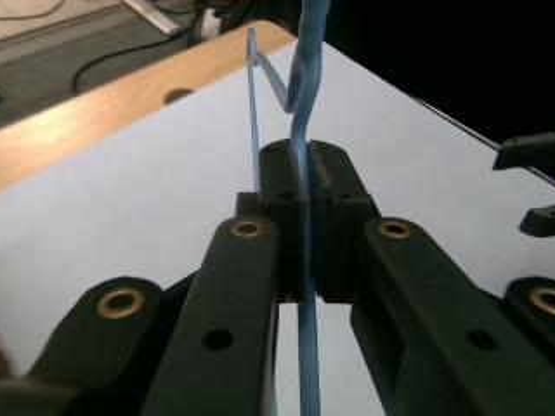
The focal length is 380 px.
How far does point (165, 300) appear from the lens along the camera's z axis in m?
0.07

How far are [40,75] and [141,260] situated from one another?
54.88 inches

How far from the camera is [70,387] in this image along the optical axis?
0.05 m

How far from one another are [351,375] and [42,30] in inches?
71.76

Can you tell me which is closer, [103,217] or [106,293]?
[106,293]

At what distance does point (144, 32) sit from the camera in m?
1.64

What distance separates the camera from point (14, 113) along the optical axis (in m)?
1.26

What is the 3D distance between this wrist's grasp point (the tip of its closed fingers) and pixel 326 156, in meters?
0.01

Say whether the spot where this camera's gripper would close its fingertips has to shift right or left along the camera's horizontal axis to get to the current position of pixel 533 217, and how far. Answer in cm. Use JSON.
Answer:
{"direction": "right", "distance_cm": 14.6}

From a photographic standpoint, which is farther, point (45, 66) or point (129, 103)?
point (45, 66)

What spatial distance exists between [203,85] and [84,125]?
166 mm

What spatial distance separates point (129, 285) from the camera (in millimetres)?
66

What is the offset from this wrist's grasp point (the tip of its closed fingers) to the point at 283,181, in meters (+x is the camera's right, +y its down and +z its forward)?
(-0.003, -0.002, -0.009)

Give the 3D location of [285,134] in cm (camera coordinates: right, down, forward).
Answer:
(1.0, -9.1, 46.3)

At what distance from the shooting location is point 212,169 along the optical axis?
0.41 m

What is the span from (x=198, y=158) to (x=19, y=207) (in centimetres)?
17.7

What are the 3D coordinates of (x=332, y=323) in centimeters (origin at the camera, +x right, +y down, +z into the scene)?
(4.9, 10.2, 33.4)

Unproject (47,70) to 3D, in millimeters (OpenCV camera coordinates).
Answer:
(-864, -519, 1405)

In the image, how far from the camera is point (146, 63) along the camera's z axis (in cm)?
151.4

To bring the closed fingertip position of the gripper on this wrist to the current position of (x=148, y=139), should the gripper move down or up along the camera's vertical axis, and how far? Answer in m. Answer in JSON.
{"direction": "up", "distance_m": 0.073}

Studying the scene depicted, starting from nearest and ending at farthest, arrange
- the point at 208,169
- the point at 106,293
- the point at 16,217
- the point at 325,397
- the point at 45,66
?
1. the point at 106,293
2. the point at 325,397
3. the point at 16,217
4. the point at 208,169
5. the point at 45,66

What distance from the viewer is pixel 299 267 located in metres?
0.09

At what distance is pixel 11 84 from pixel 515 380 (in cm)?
168.6

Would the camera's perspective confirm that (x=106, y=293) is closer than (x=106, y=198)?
Yes

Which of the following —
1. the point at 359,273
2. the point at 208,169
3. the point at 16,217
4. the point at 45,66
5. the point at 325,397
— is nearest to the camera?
the point at 359,273

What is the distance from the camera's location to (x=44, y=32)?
1.53 metres

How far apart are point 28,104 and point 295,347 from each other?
139.4 centimetres
